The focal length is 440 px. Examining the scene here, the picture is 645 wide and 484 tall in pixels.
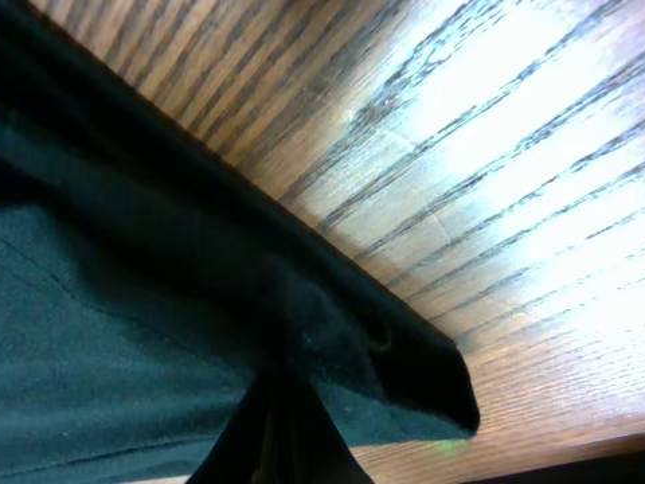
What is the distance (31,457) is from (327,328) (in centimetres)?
13.6

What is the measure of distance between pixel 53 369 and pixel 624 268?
0.140 m

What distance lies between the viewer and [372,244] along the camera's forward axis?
0.299 feet

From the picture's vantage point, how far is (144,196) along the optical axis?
0.242 ft

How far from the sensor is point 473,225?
0.287 feet

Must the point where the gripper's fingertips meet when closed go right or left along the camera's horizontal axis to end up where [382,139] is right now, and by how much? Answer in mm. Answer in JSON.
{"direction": "right", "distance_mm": 19}

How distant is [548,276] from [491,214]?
26 millimetres

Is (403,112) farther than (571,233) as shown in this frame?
No

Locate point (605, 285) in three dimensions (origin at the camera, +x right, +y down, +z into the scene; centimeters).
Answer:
(6.3, 1.0, 10.3)

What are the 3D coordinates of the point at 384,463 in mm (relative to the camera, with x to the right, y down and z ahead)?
(28, 101, 203)

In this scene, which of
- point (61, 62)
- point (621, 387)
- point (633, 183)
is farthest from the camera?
point (621, 387)

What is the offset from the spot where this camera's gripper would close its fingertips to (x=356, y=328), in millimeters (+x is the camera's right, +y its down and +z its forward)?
(17, -14, 8)

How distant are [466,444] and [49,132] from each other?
0.608ft

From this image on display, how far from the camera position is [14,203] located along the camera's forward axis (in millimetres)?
71

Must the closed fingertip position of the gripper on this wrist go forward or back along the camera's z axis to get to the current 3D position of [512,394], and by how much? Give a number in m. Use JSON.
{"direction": "forward", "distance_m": 0.053}

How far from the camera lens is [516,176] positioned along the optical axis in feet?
0.258

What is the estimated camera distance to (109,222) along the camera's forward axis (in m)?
0.078

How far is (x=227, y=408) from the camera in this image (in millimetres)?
126

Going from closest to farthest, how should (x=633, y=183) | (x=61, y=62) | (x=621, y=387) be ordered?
(x=61, y=62)
(x=633, y=183)
(x=621, y=387)

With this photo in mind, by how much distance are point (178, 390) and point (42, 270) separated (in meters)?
0.055

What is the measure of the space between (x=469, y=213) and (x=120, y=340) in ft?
0.274

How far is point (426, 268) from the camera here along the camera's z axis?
0.097 m

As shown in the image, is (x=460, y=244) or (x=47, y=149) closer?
(x=47, y=149)

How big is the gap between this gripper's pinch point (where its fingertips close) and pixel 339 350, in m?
0.019

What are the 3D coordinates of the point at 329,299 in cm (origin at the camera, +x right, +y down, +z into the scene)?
(0.1, 1.2, 9.5)

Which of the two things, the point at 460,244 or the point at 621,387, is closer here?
the point at 460,244

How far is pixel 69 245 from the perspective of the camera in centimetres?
7.8
